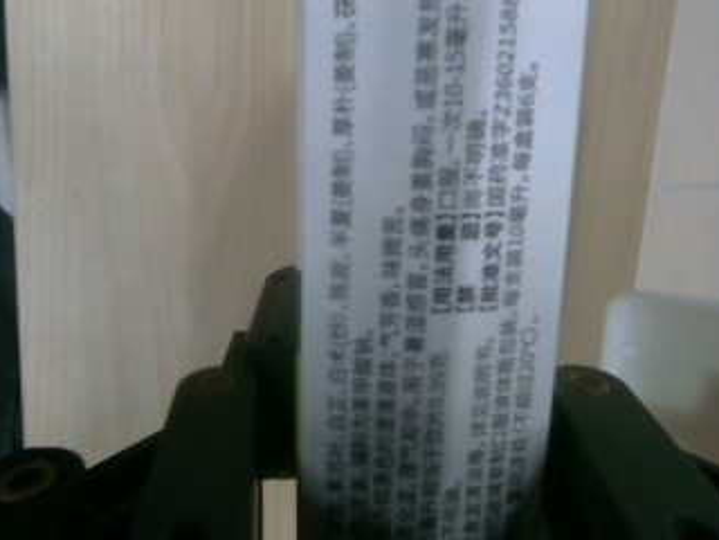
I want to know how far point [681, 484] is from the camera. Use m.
0.059m
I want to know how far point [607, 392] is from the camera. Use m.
0.076m
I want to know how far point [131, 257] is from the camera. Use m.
0.162m
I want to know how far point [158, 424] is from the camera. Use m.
0.176m
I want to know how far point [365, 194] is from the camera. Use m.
0.057m
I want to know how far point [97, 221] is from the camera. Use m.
0.158m
